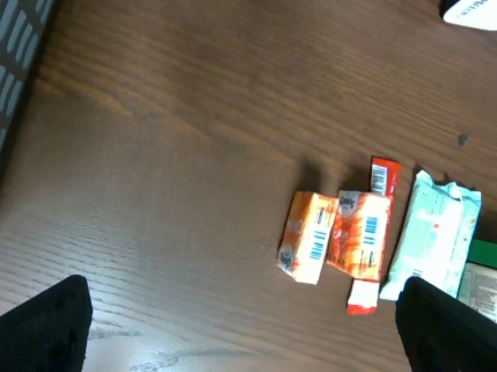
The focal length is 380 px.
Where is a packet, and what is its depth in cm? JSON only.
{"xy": [304, 243], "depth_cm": 31.2}
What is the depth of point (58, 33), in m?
0.323
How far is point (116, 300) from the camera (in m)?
0.328
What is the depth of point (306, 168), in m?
0.369
